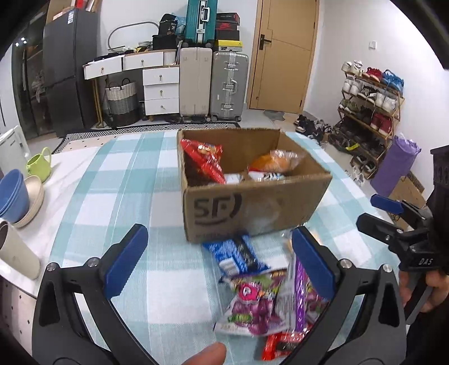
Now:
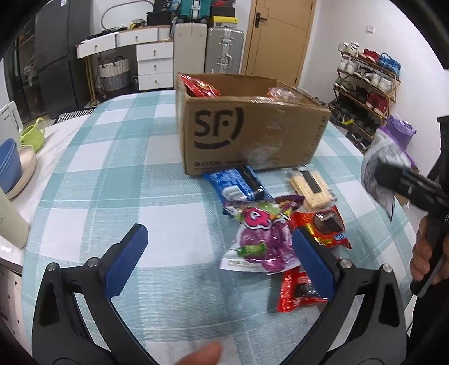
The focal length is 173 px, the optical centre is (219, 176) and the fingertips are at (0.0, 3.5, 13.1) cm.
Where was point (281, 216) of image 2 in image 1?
[269, 293]
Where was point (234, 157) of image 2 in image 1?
[232, 229]
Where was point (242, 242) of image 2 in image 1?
[234, 311]
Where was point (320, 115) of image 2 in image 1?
[320, 183]
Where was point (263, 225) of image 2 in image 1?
[253, 300]
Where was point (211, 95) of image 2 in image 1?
[212, 162]
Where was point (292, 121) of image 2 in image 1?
[291, 194]
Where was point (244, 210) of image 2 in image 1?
[238, 284]
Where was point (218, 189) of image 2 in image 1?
[216, 260]
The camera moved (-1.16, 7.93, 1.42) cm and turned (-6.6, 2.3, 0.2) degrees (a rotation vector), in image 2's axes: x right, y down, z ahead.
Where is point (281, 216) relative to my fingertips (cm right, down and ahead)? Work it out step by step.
In image 1: (269, 293)
Lens distortion: too large to triangulate
Depth ≈ 17.2 cm
Right of the camera ≈ 6.6 cm
Down from the camera ≈ 4.3 cm
Offset = (right, down, depth) − fingertips = (6.6, 4.3, 17.2) − (0.0, 3.5, 13.1) = (6.6, 0.8, 4.1) cm
Between the fingers? no
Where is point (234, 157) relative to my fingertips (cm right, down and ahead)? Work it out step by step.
In image 1: (232, 229)
Lens distortion: small
Corrected for the turn = (232, 229) rotated by (6.6, -2.3, -0.2) degrees = (225, 208)
Disparity in y = 208 − 157 = 51 px
Pixels from centre = 208 − 176 = 32 px
Depth = (focal length × move down − pixels from centre × move ahead) / disparity = (173 × 7.93 − 32 × 1.42) / 51 = (1371.89 − 45.44) / 51 = 1326.45 / 51 = 26.0 cm
Right of the camera = (x − centre x) × depth / focal length = (234 − 219) × 26.0 / 173 = 2.3 cm
Down from the camera = (y − centre y) × depth / focal length = (157 − 176) × 26.0 / 173 = -2.9 cm
Offset = (right, down, depth) − fingertips = (2.3, -2.9, 26.0) − (0.0, 3.5, 13.1) = (2.3, -6.4, 12.9) cm
Between the fingers? no
